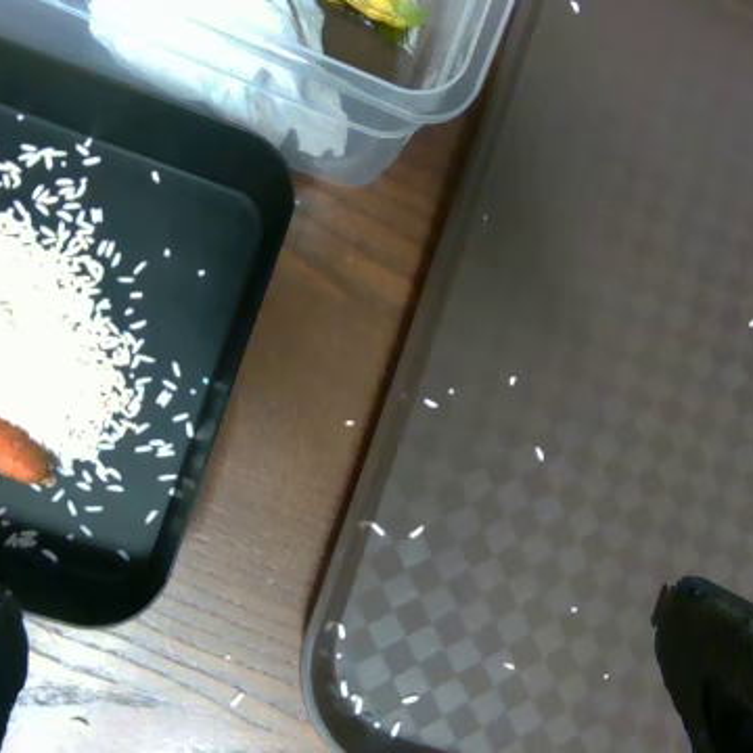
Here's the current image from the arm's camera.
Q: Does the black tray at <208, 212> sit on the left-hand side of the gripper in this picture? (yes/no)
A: yes
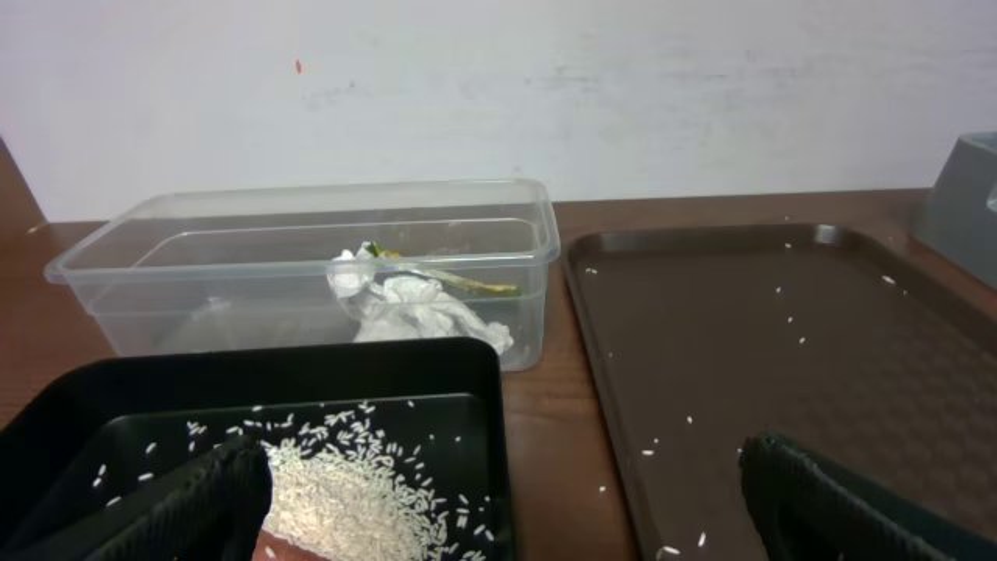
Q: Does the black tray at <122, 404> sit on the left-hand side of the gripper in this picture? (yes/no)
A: yes
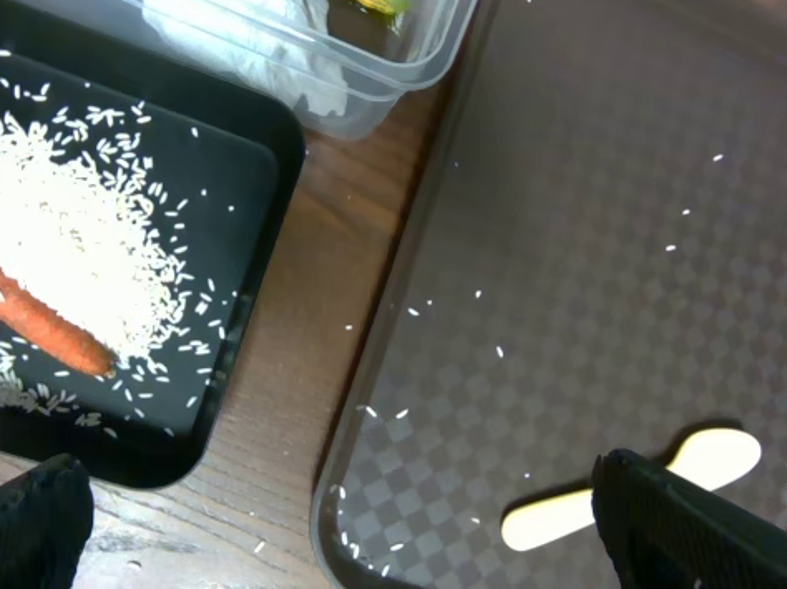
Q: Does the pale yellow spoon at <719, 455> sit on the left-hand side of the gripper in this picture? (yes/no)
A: no
